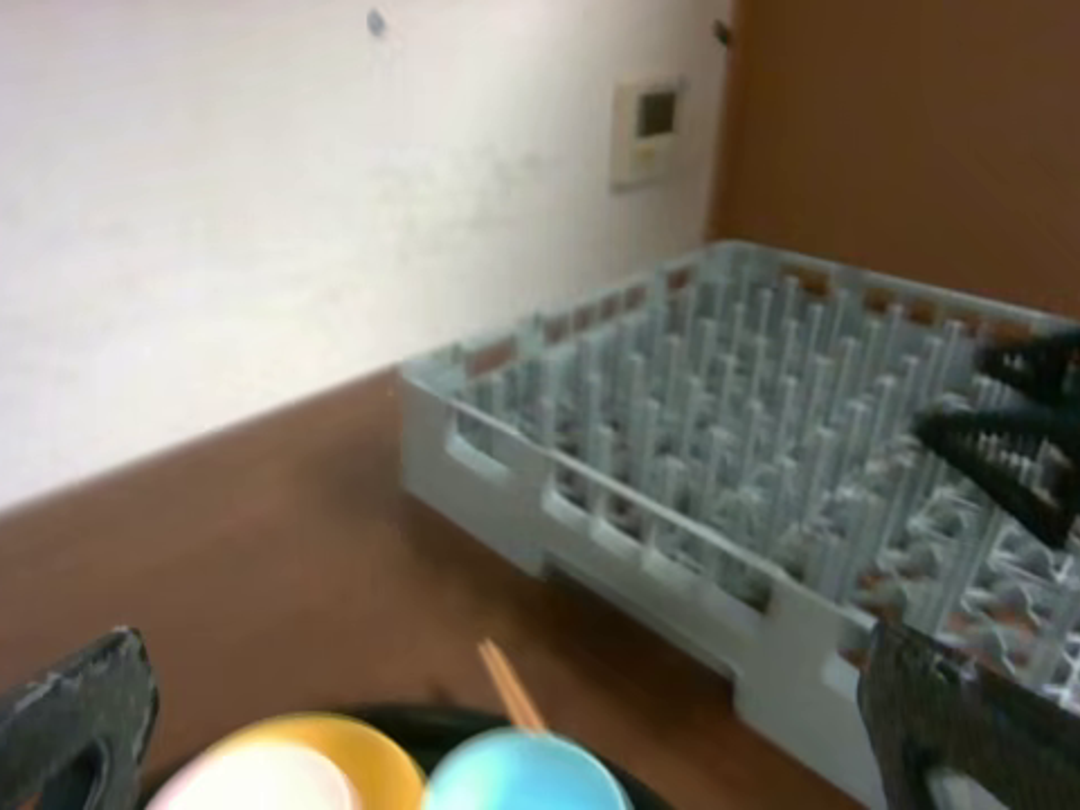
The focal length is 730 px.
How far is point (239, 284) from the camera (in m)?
0.644
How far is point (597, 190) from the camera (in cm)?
94.4
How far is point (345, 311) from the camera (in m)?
0.731
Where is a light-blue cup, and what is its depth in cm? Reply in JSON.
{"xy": [518, 768], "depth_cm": 30.1}
